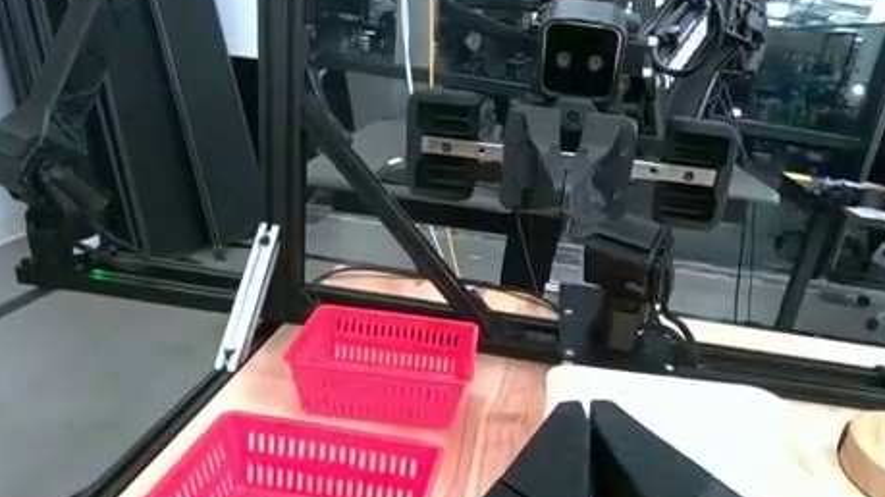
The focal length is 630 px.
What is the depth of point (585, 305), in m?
0.77
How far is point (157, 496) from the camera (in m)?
0.35
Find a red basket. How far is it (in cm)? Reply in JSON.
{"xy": [282, 490], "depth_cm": 44.1}
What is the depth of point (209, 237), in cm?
296.1
